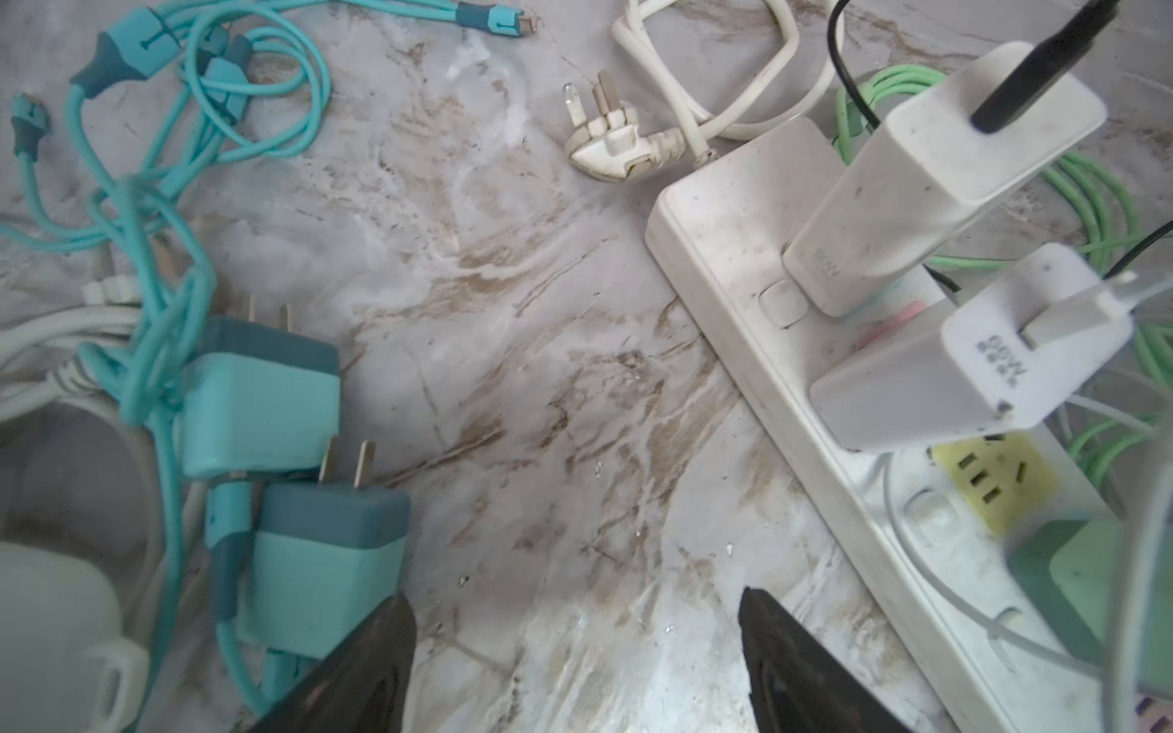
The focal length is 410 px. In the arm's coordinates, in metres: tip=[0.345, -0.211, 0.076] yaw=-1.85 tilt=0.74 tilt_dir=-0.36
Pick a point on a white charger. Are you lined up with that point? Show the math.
White charger: pixel (979, 368)
Going straight down, the gripper lands at: (568, 570)
Offset right in the image ≈ 0.089 m
Offset up in the image ≈ 0.050 m
Image right, in the arm's axes = (cos(yaw), sin(yaw)) = (cos(-1.85), sin(-1.85)) = (-0.276, -0.961)
Image up, in the arm's axes = (-sin(yaw), cos(yaw)) = (0.961, -0.276)
Move = offset right × image right + offset up × image up = 0.089 × (-0.276, -0.961) + 0.050 × (0.961, -0.276) = (0.023, -0.099) m
Goal = tip + move = (0.345, -0.211) + (0.023, -0.099) = (0.368, -0.310) m
Distance to move = √(0.023² + (-0.099)²) = 0.102 m
Lined up (within 0.02 m)? 0.102 ≥ 0.02, so no
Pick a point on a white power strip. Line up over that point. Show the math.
White power strip: pixel (727, 217)
Going straight down, the gripper lands at: (568, 570)
Offset right in the image ≈ 0.061 m
Offset up in the image ≈ 0.126 m
Image right, in the arm's axes = (cos(yaw), sin(yaw)) = (cos(-1.85), sin(-1.85)) = (-0.276, -0.961)
Image up, in the arm's axes = (-sin(yaw), cos(yaw)) = (0.961, -0.276)
Move = offset right × image right + offset up × image up = 0.061 × (-0.276, -0.961) + 0.126 × (0.961, -0.276) = (0.104, -0.093) m
Goal = tip + move = (0.345, -0.211) + (0.104, -0.093) = (0.449, -0.304) m
Distance to move = √(0.104² + (-0.093)²) = 0.140 m
Lined up before moving (within 0.02 m)? 0.140 ≥ 0.02, so no
